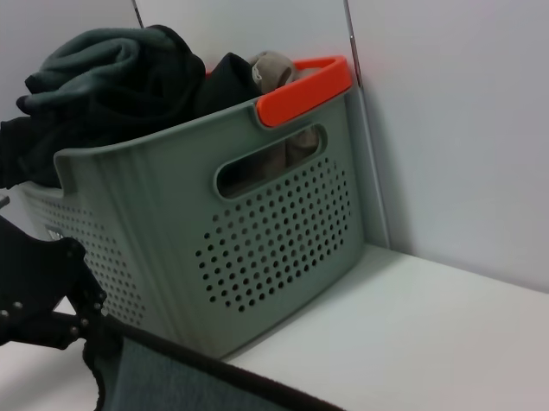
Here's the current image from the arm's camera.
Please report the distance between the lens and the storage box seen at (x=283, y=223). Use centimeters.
About 46.4 centimeters
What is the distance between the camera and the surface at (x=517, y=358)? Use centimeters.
About 37.0 centimeters
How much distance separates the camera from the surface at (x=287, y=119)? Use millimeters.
About 424 millimeters
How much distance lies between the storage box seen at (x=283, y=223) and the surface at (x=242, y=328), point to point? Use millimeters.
About 98 millimeters
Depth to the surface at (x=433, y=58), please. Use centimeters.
About 41.4 centimeters
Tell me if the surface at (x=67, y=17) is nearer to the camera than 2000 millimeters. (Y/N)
Y
